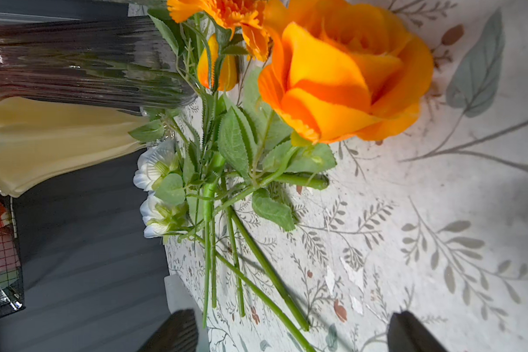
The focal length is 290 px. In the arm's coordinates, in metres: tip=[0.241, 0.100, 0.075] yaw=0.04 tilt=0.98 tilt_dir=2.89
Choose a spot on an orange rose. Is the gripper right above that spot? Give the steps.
Orange rose: at (342, 69)
Going straight down, the gripper lands at: (424, 256)
Offset right in the image ≈ -0.008 m
Offset up in the image ≈ 0.075 m
Image right, in the arm's axes = (cos(yaw), sin(yaw)) = (cos(0.04), sin(0.04)) = (0.999, 0.040)
Image up, in the arm's axes = (-sin(yaw), cos(yaw)) = (-0.040, 0.999)
Move = offset right * image right + offset up * image up = -0.008 * (0.999, 0.040) + 0.075 * (-0.040, 0.999) = (-0.011, 0.075) m
Target = tip + move = (0.241, 0.100) + (-0.011, 0.075) = (0.230, 0.175) m
Distance to move = sqrt((-0.011)^2 + 0.075^2) = 0.076 m
Lined up (within 0.02 m)? 0.076 >= 0.02, so no
